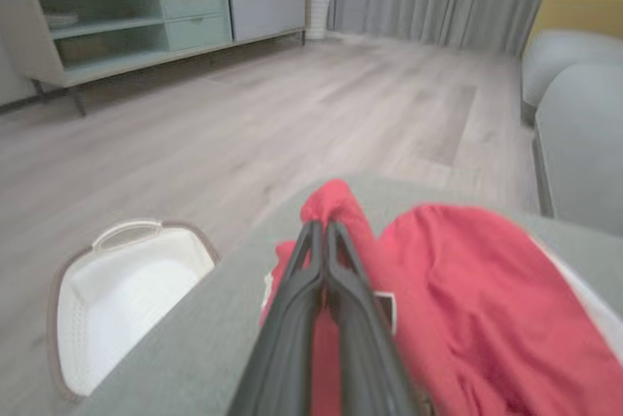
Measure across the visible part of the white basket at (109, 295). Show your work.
Physical span ≈ 28.3 cm
Edges: (49, 357), (181, 222)
Span in pixels = √((181 - 49)² + (357 - 222)²) = 189 px
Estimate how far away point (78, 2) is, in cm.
130.9
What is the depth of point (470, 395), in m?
0.153
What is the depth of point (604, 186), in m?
0.556
